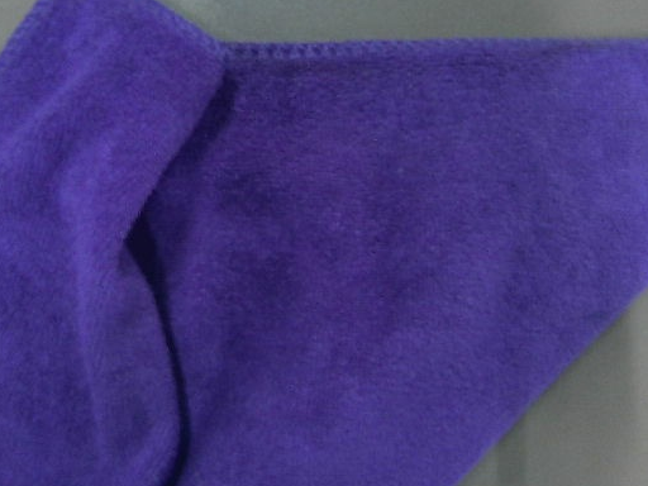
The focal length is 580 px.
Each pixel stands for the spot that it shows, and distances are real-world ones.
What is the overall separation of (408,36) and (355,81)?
0.02 meters

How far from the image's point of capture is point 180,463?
0.509 feet

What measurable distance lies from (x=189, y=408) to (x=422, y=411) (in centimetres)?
6.2

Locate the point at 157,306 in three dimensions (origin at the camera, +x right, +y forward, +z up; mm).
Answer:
(-45, 156, -17)

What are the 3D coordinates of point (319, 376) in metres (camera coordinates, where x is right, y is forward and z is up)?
(-0.001, 0.155, -0.035)

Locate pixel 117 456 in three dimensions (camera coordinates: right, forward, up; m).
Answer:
(-0.055, 0.155, -0.057)

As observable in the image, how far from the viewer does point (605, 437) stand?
0.17 meters

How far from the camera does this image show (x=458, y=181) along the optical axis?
0.16 m

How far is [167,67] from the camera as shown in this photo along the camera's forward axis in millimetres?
149

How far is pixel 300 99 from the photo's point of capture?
0.16 m

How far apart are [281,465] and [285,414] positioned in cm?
1.3

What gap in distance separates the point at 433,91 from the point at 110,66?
0.09 m

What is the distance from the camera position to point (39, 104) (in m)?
0.15

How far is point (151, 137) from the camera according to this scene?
0.481ft

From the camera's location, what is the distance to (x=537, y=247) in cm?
16.0

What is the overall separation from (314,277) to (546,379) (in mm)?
70

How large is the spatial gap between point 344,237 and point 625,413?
0.10 m

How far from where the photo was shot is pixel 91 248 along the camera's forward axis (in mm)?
147
